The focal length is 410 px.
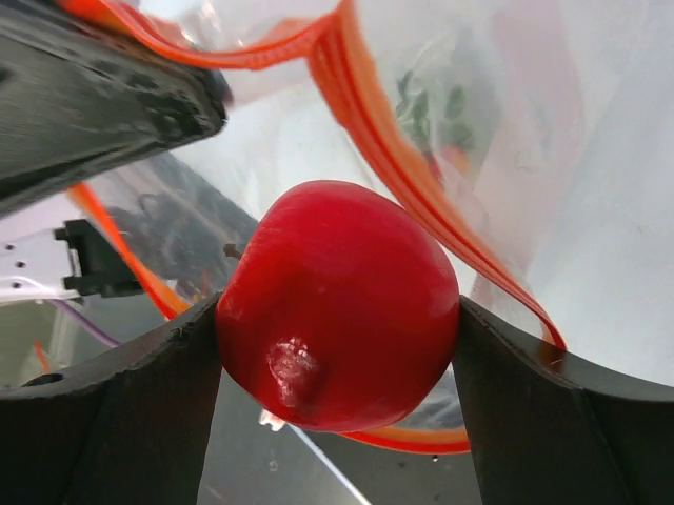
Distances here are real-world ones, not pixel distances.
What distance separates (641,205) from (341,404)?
0.245 metres

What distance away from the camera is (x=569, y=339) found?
0.924ft

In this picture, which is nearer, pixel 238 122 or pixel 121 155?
pixel 121 155

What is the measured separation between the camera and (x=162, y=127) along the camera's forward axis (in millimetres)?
84

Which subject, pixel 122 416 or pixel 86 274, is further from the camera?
pixel 86 274

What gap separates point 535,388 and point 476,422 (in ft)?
0.133

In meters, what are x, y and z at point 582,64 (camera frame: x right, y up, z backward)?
(0.158, 0.120, -0.265)

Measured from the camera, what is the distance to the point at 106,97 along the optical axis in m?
0.078

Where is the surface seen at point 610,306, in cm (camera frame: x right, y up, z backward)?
(17.7, -3.8, -26.6)

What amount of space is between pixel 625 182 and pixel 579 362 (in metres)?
0.226

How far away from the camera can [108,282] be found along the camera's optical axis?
39.0cm

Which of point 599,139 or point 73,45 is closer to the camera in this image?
point 73,45

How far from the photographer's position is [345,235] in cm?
11.2

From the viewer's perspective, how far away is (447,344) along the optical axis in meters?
0.118

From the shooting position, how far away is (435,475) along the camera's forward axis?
344 millimetres

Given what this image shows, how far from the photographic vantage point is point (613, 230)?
0.860 ft

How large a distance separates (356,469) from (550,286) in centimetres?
25.2
